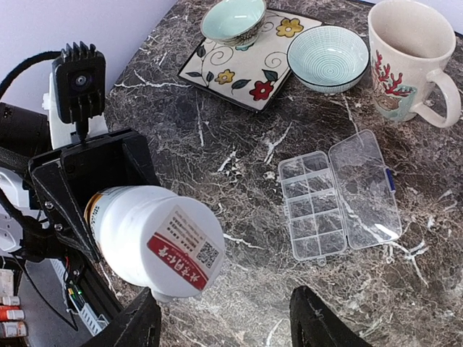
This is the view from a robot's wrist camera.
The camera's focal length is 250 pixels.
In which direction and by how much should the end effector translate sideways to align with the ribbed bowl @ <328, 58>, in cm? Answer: right 15.0
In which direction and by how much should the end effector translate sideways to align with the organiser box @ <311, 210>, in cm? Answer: right 10.7
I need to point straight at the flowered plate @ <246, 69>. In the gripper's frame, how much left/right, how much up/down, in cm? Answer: right 3.4, then up 7.8
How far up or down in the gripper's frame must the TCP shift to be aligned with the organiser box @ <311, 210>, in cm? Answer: down 8.0
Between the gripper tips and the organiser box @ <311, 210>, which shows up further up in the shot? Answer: the organiser box @ <311, 210>
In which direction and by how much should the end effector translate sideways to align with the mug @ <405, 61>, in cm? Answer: right 16.1
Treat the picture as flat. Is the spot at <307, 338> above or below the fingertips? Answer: below
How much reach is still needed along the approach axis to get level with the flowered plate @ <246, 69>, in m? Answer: 0.365
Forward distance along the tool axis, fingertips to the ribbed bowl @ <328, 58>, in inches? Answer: 11.7
